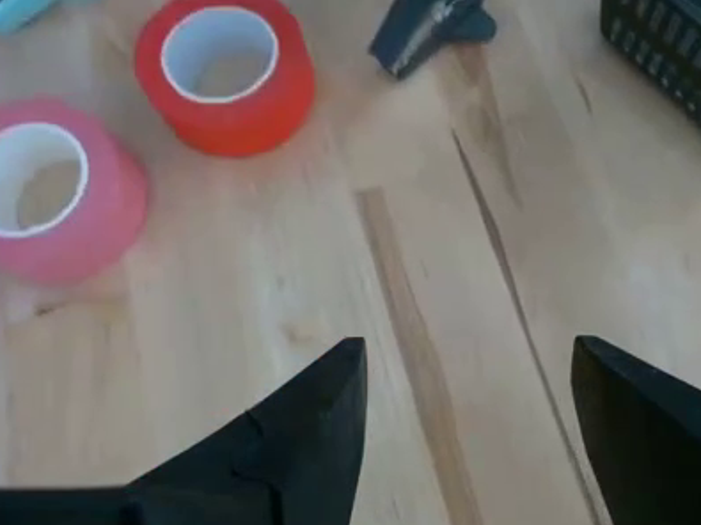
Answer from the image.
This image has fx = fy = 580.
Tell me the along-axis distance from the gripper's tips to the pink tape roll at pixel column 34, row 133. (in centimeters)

approx. 11.2 centimeters

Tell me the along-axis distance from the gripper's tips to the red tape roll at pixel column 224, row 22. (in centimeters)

approx. 14.2 centimeters

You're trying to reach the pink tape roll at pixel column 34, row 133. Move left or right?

left

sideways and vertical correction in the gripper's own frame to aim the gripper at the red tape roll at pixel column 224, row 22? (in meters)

0.088 meters left, then 0.068 meters up

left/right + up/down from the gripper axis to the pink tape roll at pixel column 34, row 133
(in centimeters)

15.0 centimeters left, then 3.0 centimeters up

